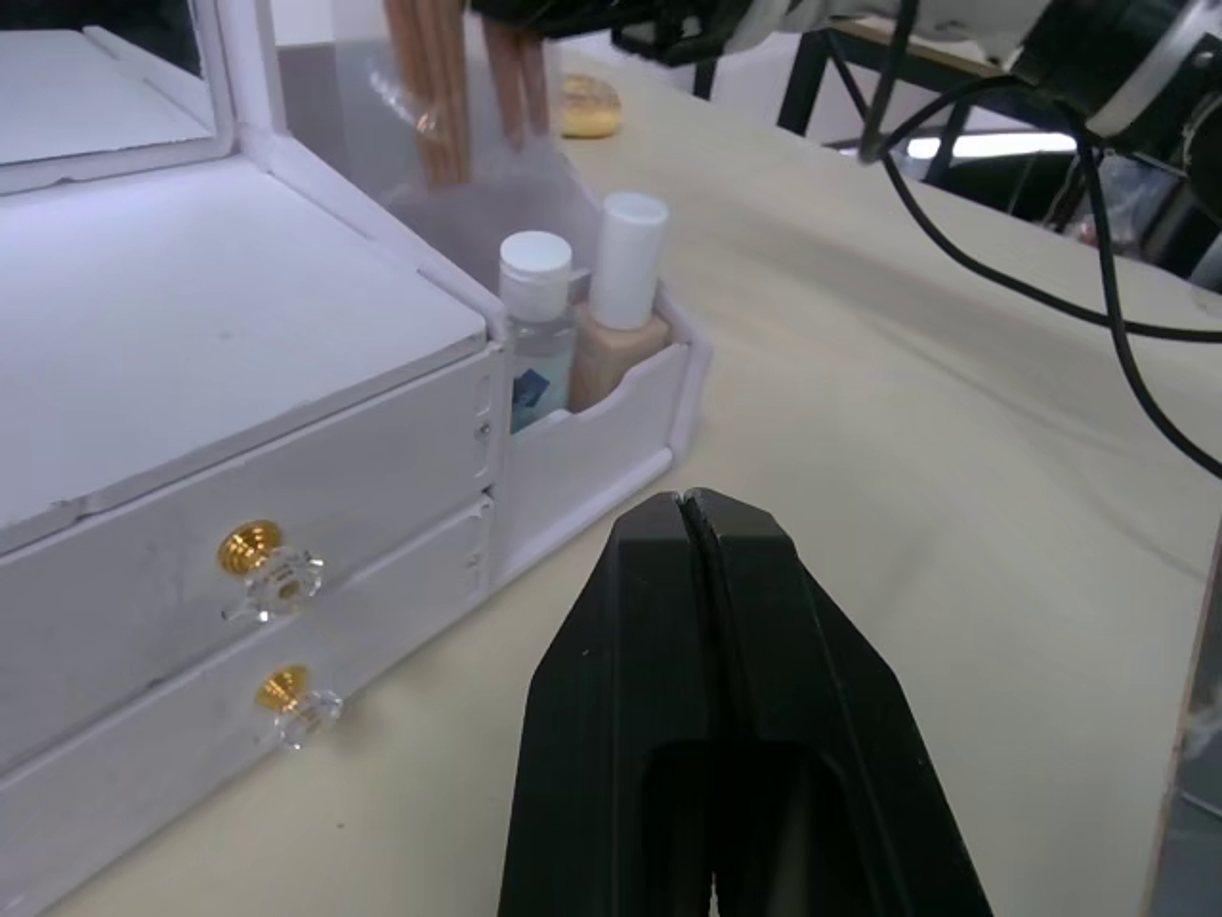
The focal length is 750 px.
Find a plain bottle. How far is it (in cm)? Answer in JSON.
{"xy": [621, 333], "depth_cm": 27.7}
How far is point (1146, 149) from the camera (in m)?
0.285
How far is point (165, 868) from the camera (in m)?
0.192
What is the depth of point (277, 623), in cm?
17.6
